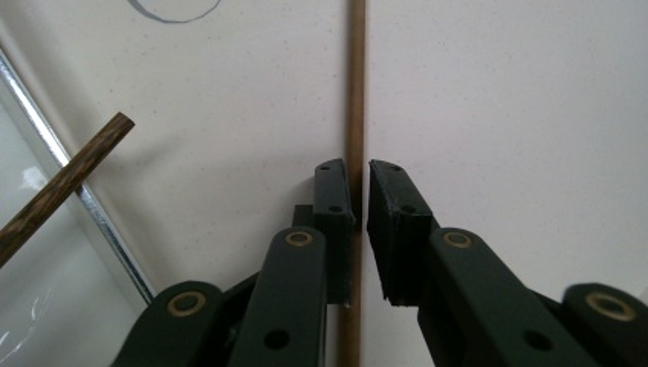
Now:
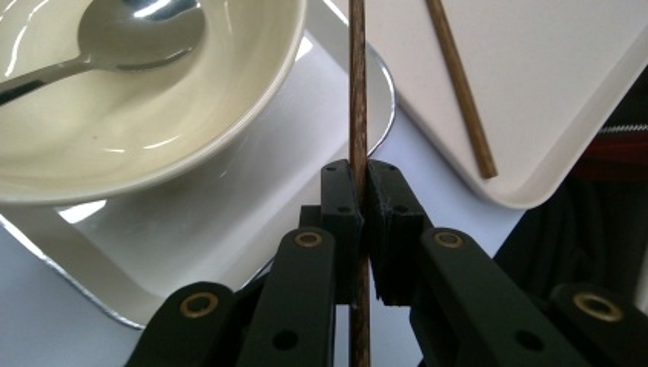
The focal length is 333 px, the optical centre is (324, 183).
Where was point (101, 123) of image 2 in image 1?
out of view
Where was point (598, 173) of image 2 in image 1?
out of view
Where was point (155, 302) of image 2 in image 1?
out of view
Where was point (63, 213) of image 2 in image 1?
out of view
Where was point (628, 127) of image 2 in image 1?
out of view
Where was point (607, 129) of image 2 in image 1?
out of view
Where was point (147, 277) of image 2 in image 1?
out of view
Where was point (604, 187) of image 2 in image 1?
out of view
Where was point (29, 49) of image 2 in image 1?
out of view
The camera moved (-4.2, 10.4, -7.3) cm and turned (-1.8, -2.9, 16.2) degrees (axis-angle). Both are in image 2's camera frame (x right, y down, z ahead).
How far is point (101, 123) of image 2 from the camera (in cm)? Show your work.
In image 1: out of view, so can't triangulate
Depth ≈ 12.6 cm
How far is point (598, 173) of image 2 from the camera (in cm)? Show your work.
In image 1: out of view, so can't triangulate
Depth ≈ 25.8 cm
